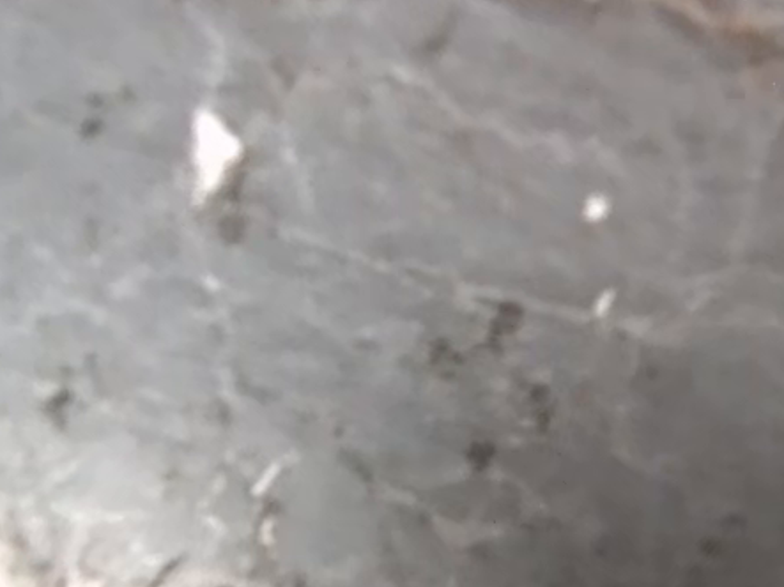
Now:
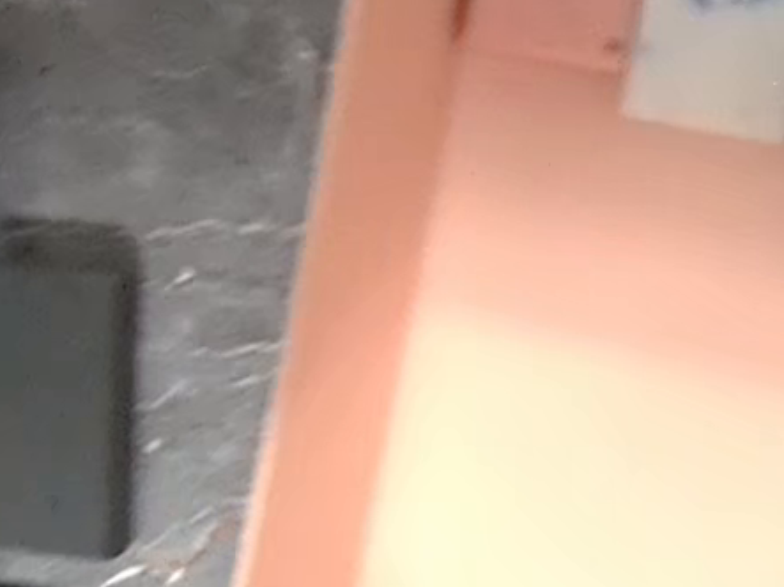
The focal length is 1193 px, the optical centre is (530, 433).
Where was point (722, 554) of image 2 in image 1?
out of view
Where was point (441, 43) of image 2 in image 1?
out of view
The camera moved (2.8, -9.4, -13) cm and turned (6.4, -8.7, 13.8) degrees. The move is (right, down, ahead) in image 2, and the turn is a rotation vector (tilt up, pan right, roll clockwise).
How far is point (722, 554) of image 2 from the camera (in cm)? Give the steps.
In image 1: out of view, so can't triangulate
Depth by eye ≈ 19.4 cm
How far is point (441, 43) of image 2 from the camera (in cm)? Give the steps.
In image 1: out of view, so can't triangulate
Depth by eye ≈ 17.7 cm
